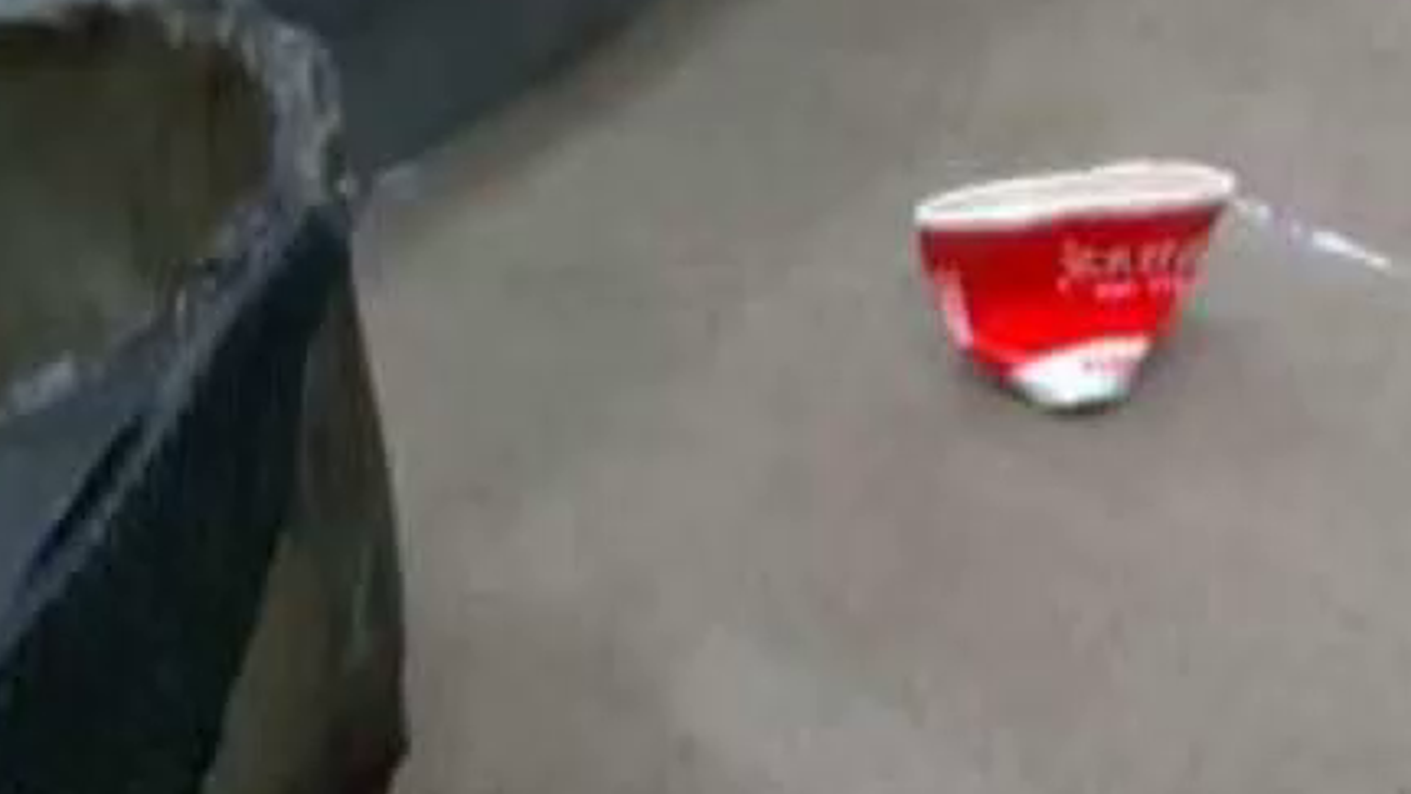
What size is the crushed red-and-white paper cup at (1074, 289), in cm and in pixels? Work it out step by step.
Real size ≈ 13.9 cm
Edge pixels: (937, 308), (1199, 272)
Size in pixels = √((1199 - 937)² + (308 - 272)²) = 264 px
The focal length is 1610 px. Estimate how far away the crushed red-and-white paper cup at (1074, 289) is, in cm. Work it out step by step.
Distance from the camera = focal length · real size / size in pixels = 1610 · 13.9 / 264 = 84.8 cm
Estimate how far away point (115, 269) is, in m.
0.560
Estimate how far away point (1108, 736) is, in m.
0.670
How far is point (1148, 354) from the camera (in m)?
0.866
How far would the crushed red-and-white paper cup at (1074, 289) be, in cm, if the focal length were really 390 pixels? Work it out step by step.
Distance from the camera = focal length · real size / size in pixels = 390 · 13.9 / 264 = 20.5 cm
